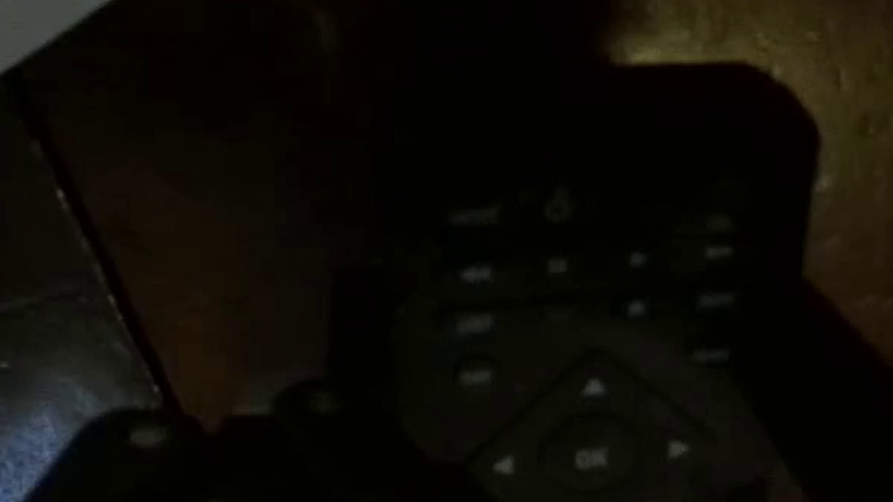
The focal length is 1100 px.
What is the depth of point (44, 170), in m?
0.172
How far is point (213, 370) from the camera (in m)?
0.195
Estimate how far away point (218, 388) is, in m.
0.197
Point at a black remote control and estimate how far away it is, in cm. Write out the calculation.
Position in the image: (559, 319)
Opposite edges: (350, 277), (765, 341)
Size in pixels = sqrt((765 - 350)**2 + (341 - 277)**2) = 420 px
Physical size ~ 6.0 cm
Depth = focal length * physical size / size in pixels = 1100 * 6.0 / 420 = 15.7 cm
